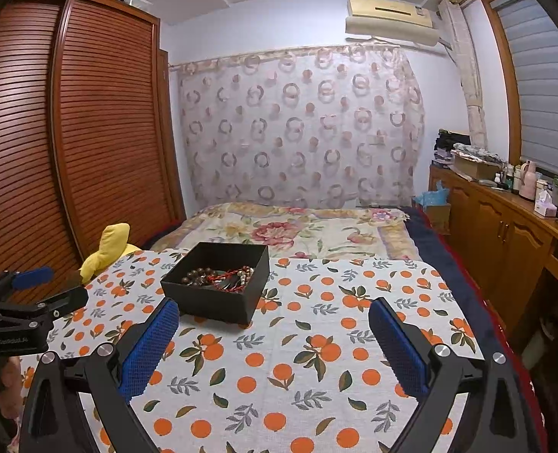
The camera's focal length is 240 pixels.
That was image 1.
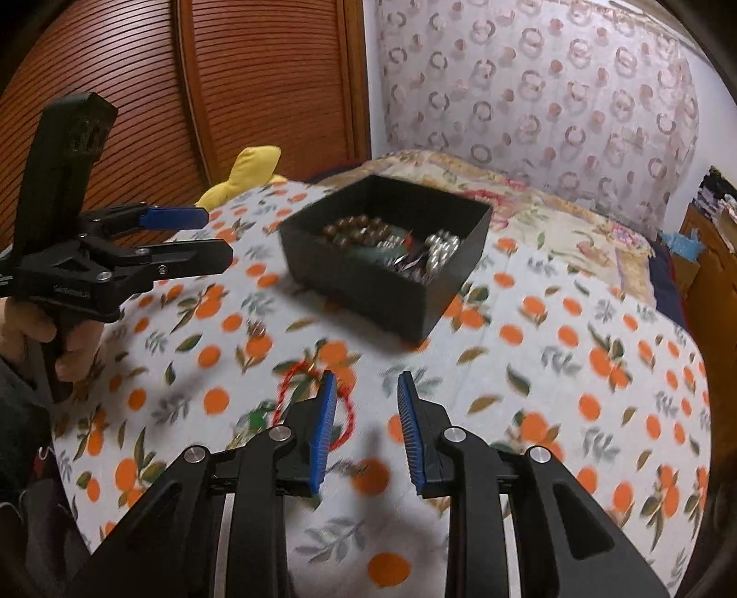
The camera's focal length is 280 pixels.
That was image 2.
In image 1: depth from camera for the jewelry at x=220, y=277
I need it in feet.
~1.2 ft
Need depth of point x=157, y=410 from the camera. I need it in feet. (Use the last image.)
~0.5 ft
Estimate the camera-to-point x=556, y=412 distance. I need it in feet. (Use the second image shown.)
~0.5 ft
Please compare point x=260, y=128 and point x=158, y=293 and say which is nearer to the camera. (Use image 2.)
point x=158, y=293
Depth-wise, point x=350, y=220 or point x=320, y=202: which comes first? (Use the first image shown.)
point x=350, y=220
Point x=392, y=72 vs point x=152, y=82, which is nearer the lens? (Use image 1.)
point x=152, y=82
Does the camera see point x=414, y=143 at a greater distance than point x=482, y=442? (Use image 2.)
yes
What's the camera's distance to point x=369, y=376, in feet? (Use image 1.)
~0.7 ft
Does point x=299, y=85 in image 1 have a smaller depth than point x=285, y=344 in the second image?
no
